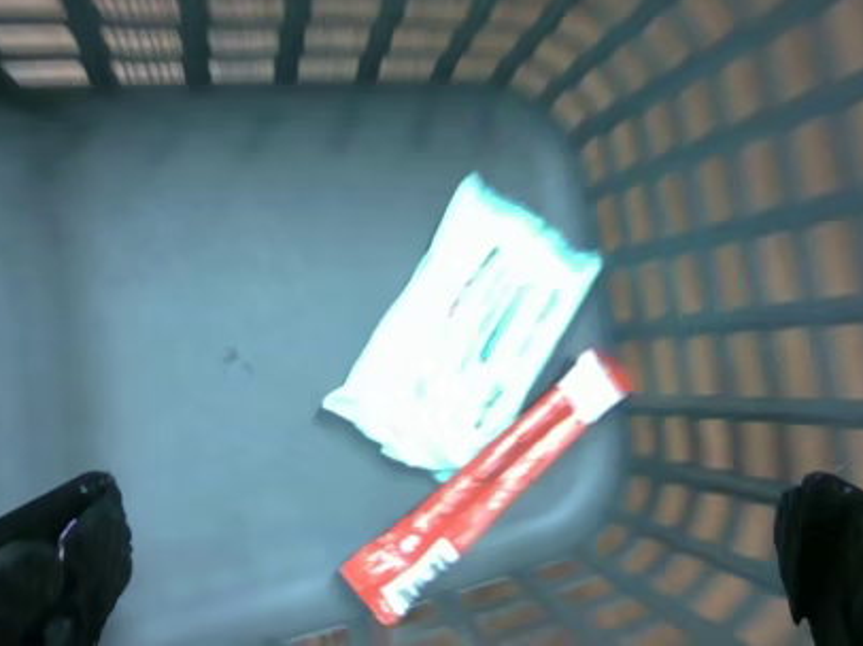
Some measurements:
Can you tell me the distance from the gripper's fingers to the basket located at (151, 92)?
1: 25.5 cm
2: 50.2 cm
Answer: 1
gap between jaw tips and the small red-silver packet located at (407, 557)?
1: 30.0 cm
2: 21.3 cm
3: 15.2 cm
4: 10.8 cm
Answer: 2
